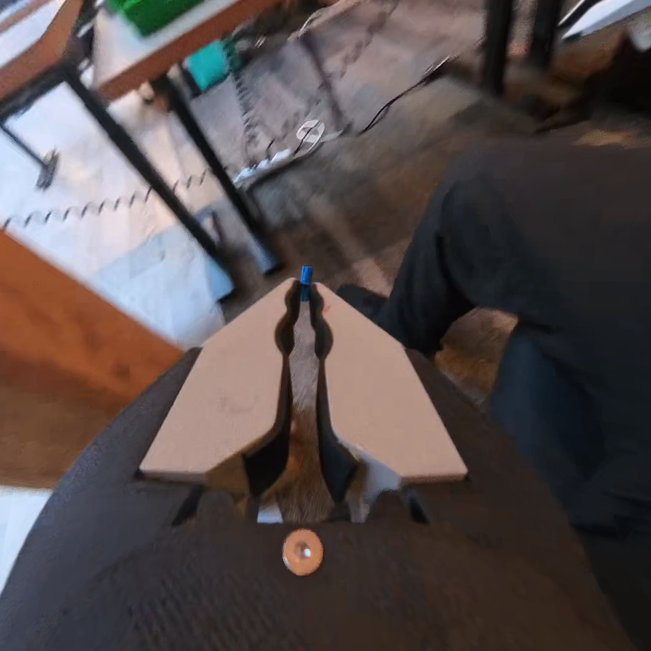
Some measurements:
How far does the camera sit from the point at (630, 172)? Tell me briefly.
286 millimetres from the camera.
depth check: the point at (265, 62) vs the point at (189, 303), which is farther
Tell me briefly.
The point at (265, 62) lies farther out.
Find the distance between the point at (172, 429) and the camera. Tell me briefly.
About 71 millimetres.
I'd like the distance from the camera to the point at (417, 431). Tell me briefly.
Looks like 74 millimetres.
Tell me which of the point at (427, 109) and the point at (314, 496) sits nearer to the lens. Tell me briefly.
The nearer one is the point at (314, 496).
